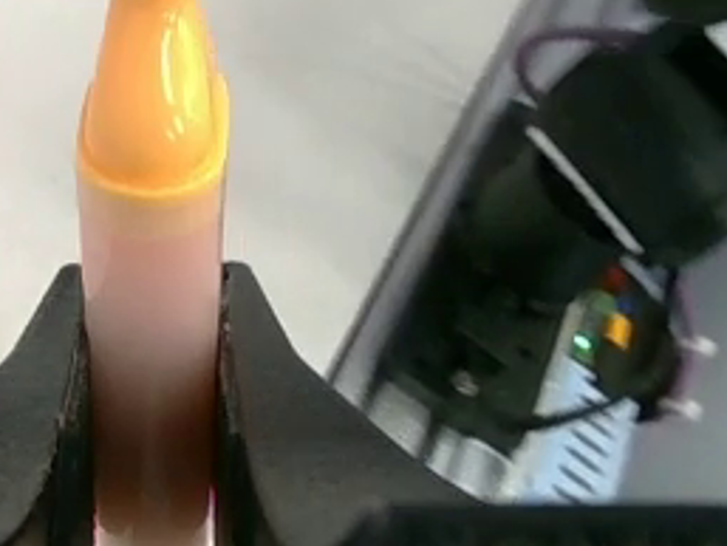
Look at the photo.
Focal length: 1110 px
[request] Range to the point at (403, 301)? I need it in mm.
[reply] roughly 507mm
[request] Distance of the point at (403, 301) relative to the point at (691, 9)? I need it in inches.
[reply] roughly 15.1in
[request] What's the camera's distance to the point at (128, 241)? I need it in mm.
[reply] roughly 102mm
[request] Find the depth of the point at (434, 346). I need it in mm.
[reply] roughly 491mm
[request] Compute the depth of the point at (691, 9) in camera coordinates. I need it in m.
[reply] roughly 0.125m
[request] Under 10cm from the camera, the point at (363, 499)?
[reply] yep
